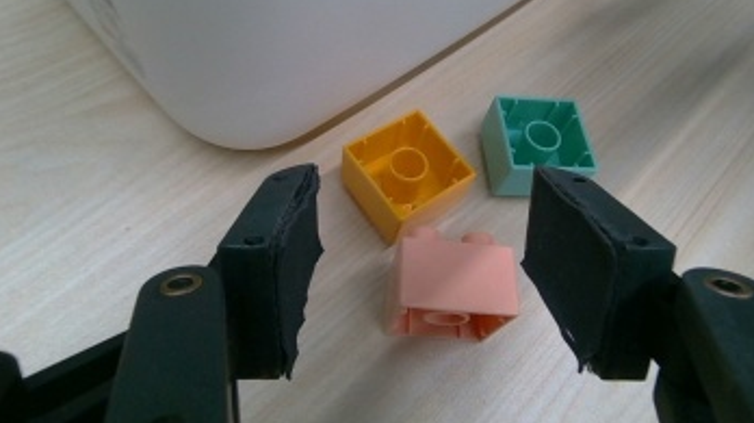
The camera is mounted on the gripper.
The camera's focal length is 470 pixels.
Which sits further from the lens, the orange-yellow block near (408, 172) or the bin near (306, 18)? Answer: the orange-yellow block
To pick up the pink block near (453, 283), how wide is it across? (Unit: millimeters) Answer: 33 mm
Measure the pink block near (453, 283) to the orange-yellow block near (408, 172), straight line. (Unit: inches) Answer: 2 in
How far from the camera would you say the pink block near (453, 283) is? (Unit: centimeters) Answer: 12 cm
